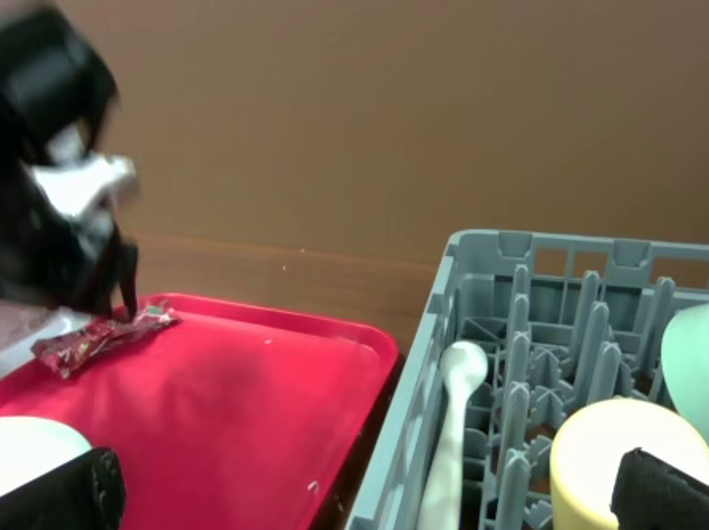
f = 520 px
How far ahead of the fingertips, along the gripper's axis, is the yellow cup? -> approx. 9.4cm
what's the side-to-side gap from the fingers to the yellow cup -> right by 10.0cm
Estimate the distance from the fingertips to the tray at (227, 406). -> approx. 33.4cm
